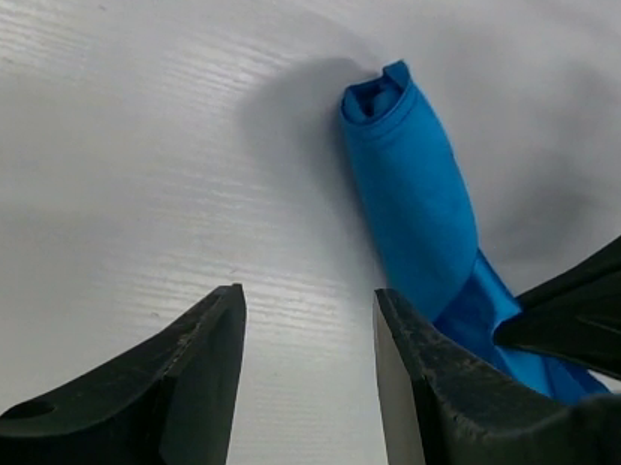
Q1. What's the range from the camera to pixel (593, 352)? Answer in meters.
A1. About 0.259 m.

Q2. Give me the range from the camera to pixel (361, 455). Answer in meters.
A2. About 0.324 m.

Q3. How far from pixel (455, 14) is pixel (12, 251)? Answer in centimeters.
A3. About 22.7 cm.

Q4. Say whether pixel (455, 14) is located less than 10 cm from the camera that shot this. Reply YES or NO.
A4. NO.

